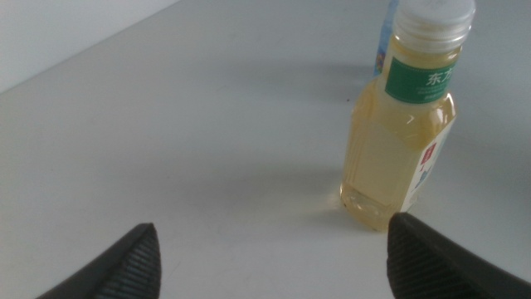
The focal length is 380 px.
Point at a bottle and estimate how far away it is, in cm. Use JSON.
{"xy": [404, 112], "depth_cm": 23.8}
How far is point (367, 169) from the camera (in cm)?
29.7
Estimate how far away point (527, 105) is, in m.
0.416
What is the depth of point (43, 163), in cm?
42.4
